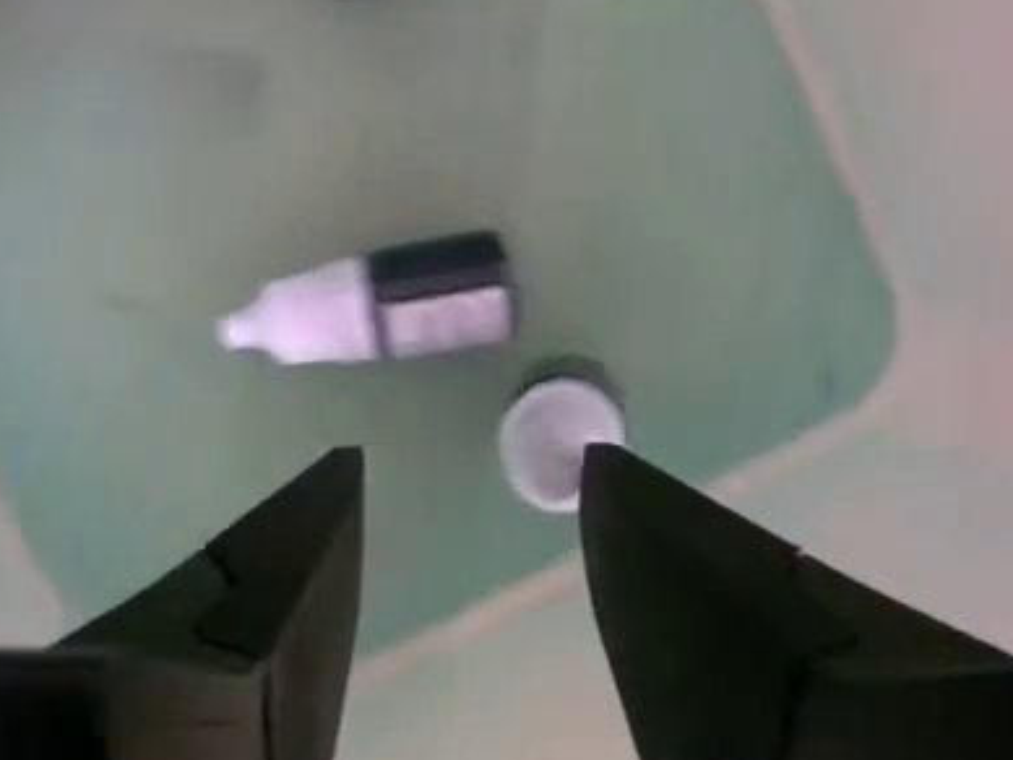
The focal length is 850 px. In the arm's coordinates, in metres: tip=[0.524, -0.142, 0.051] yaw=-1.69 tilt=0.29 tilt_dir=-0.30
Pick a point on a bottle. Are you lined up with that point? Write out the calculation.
Bottle: at (415, 300)
Where the gripper would land: (445, 428)
Gap right in the image ≈ -0.007 m
Gap up in the image ≈ 0.023 m
Image right, in the arm's axes = (cos(yaw), sin(yaw)) = (cos(-1.69), sin(-1.69)) = (-0.119, -0.993)
Image up, in the arm's axes = (-sin(yaw), cos(yaw)) = (0.993, -0.119)
Move = gap right × image right + gap up × image up = -0.007 × (-0.119, -0.993) + 0.023 × (0.993, -0.119) = (0.024, 0.004) m
New position = tip + move = (0.524, -0.142) + (0.024, 0.004) = (0.548, -0.138) m
Length of the move = √(0.024² + 0.004²) = 0.024 m
Lined up (within 0.02 m)? 0.024 ≥ 0.02, so no
